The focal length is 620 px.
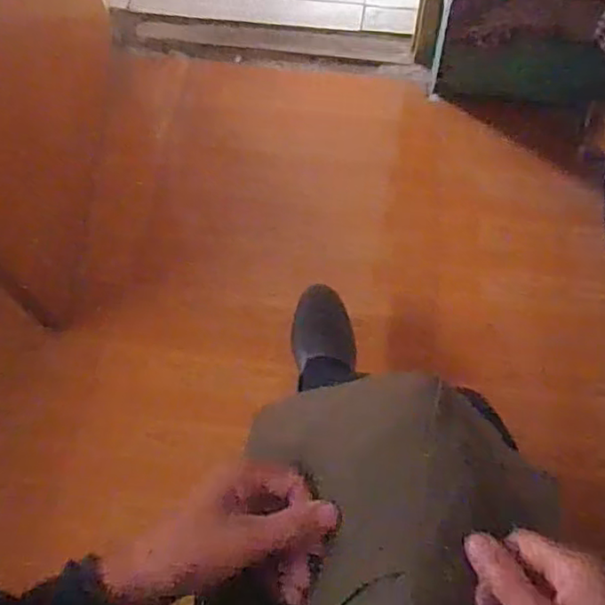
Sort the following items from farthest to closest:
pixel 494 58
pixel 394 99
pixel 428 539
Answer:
pixel 394 99, pixel 494 58, pixel 428 539

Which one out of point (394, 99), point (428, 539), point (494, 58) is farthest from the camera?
point (394, 99)

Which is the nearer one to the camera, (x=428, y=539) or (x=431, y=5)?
(x=428, y=539)

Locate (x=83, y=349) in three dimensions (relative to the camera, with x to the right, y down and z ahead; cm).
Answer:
(-43.8, 8.4, 127.4)

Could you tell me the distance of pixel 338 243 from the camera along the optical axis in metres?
1.424

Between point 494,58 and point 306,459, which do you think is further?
point 494,58

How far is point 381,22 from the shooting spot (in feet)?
4.645

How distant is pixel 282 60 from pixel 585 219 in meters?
0.779

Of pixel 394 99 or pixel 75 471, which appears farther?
pixel 394 99

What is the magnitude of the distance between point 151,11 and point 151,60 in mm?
169

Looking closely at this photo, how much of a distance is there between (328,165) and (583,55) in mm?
596

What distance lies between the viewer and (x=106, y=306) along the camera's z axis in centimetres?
130.0

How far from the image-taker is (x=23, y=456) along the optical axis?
120.5cm

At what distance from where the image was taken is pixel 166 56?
1.393 m

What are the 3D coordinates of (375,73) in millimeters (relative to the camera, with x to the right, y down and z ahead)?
(174, -552, 1406)

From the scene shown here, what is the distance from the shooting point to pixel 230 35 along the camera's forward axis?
1.453 metres

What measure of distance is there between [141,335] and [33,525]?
0.381 meters

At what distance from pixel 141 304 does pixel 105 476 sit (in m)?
0.338

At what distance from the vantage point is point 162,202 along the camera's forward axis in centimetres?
142.5

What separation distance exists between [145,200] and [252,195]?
0.818 ft

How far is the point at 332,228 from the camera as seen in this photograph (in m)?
1.430

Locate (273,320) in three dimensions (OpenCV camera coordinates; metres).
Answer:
(-0.062, 0.028, 1.347)

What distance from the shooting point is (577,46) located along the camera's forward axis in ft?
3.573
